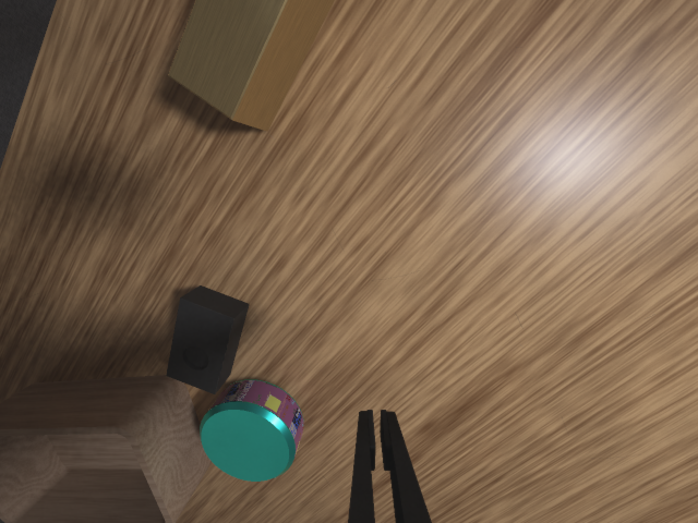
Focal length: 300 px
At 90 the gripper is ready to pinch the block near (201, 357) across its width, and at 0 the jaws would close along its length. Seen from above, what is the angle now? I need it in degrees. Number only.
71
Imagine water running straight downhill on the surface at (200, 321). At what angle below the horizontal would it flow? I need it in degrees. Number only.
0
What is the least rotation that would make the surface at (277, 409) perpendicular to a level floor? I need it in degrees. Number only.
1
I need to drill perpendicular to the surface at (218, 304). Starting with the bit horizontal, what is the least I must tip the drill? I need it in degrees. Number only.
0
